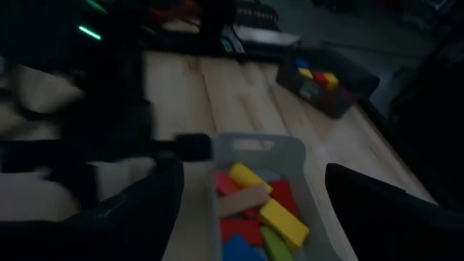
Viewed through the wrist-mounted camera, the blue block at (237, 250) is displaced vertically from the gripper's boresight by fourteen centimetres down.
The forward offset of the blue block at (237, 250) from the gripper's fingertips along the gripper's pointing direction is nine centimetres.
